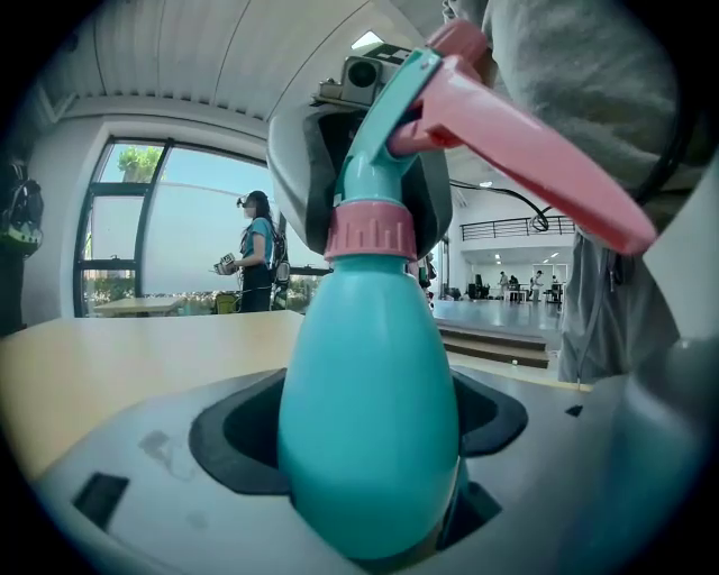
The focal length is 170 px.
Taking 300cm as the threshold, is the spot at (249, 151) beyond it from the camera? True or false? false
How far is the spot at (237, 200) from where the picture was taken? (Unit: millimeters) 1735mm from the camera.
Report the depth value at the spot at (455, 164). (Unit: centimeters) Close to 221.4cm.
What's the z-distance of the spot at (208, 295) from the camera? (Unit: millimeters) 1643mm or so.
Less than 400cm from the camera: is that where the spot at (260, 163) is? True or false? true
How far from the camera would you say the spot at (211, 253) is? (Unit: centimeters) 161.4cm.
